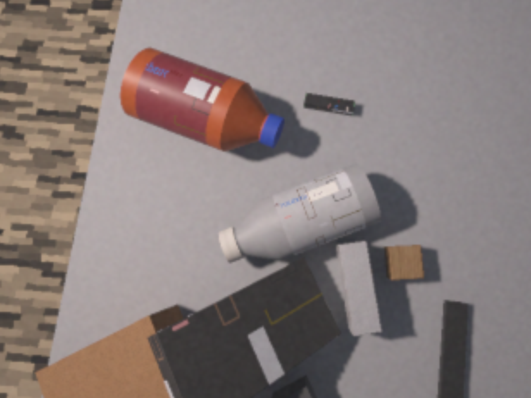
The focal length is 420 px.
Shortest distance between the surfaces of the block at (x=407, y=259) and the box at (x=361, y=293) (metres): 0.02
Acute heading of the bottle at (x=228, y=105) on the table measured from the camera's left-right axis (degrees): 22
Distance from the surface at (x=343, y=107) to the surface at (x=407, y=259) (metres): 0.16
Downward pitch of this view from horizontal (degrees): 81
